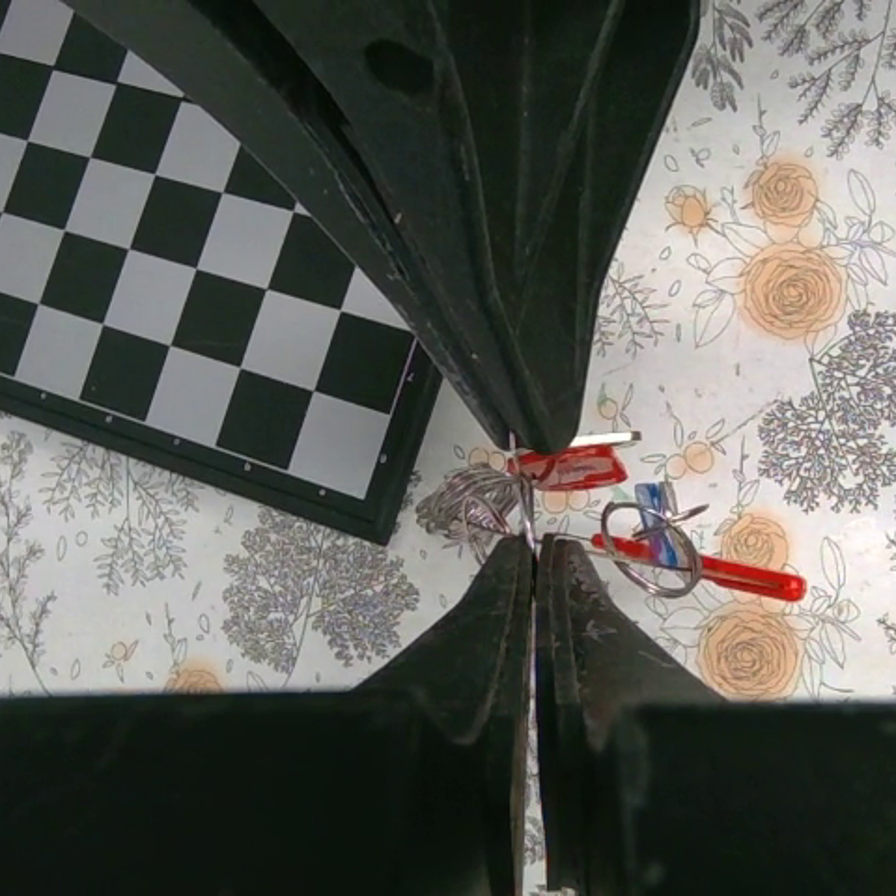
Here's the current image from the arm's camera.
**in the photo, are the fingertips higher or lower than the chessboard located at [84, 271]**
Lower.

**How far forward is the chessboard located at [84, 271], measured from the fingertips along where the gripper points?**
Roughly 21.1cm.

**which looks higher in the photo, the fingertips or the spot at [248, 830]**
The fingertips.

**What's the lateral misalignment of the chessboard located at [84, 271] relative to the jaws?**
Left by 21.0cm.

